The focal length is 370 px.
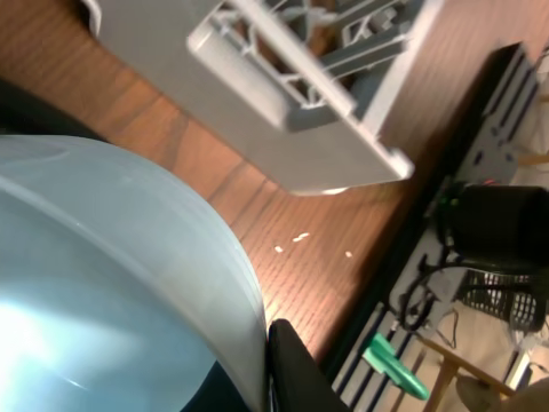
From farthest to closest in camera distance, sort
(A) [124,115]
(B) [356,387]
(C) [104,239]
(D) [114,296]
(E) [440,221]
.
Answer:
1. (E) [440,221]
2. (B) [356,387]
3. (A) [124,115]
4. (D) [114,296]
5. (C) [104,239]

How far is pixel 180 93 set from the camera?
0.20 metres

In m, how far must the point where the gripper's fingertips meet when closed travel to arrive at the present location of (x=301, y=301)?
0.18

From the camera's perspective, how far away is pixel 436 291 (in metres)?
0.30

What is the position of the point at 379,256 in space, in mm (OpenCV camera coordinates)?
(84, 41, 303)

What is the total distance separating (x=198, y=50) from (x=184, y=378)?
0.418ft

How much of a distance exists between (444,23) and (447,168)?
5.06 inches

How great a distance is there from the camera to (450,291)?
1.009 ft

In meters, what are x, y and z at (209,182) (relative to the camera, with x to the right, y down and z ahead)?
(-0.039, -0.014, 0.225)

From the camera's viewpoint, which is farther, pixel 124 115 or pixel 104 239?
pixel 124 115

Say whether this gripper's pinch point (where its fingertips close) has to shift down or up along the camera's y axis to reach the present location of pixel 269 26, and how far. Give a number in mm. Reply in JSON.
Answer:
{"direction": "up", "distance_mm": 95}

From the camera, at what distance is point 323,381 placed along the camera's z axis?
63mm

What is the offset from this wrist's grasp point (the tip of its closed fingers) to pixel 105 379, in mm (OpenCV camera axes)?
(-53, 24, 27)

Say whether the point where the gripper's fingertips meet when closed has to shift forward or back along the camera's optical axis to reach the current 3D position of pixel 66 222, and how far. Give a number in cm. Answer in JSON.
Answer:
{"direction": "back", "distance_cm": 3.6}

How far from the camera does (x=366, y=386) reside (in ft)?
0.91

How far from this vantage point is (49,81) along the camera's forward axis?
0.578ft

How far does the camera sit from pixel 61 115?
177 millimetres

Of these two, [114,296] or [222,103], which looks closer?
[114,296]

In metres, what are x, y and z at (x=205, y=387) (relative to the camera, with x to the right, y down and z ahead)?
(-0.012, 0.030, 0.061)

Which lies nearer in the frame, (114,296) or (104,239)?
(104,239)

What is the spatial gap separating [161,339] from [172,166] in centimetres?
11.7

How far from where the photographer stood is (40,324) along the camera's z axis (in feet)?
0.36

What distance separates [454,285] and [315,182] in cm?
17.7

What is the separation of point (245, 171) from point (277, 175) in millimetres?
21

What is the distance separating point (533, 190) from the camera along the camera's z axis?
25.6cm

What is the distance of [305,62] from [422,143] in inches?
8.65

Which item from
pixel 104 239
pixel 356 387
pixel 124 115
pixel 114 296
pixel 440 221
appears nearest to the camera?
pixel 104 239
